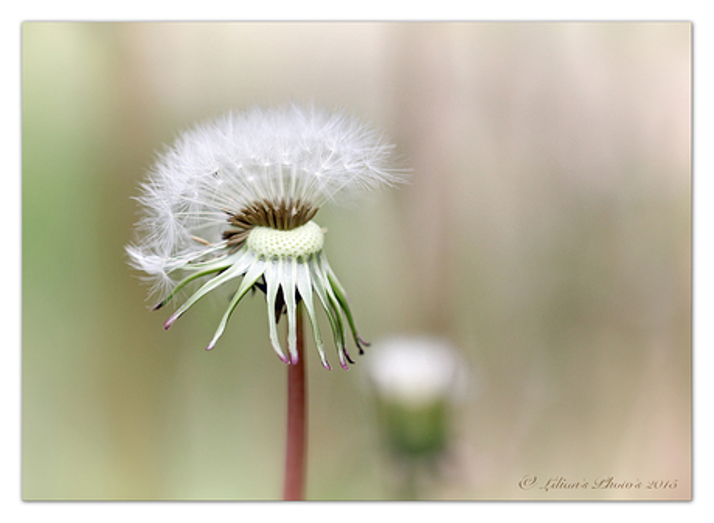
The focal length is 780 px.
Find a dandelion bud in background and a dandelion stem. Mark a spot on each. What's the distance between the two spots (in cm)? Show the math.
Dandelion bud in background: pixel (416, 399), depth ≈ 13.6 cm
Dandelion stem: pixel (297, 421), depth ≈ 12.5 cm
Difference in the image plane ≈ 2.0 cm
Depth difference = 13.6 − 12.5 = 1.1 cm
Straight-line distance = √(difference in the image plane² + depth difference²) = √(2.0² + 1.1²) = 2.3 cm
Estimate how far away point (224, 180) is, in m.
0.117
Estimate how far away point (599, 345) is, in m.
0.137
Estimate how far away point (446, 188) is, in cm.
13.5
